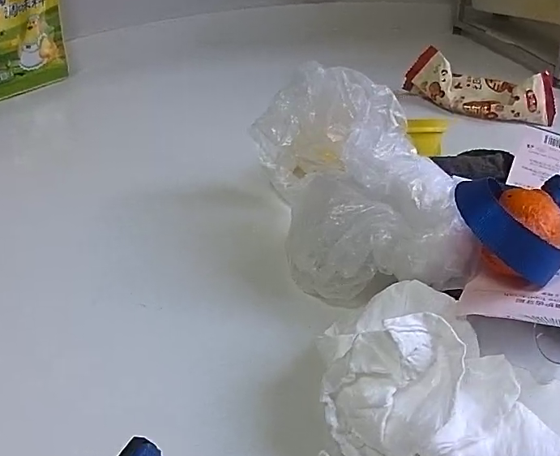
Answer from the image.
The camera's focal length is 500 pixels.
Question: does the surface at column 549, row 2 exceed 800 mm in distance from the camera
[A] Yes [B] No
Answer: [B] No

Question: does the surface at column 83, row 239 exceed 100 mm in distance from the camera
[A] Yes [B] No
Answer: [A] Yes

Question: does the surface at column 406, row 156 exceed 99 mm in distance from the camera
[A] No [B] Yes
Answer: [B] Yes

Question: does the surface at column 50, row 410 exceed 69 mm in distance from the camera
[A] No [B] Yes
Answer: [B] Yes

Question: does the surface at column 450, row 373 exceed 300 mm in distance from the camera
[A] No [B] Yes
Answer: [A] No

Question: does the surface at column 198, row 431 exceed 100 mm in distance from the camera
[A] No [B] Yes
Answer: [B] Yes

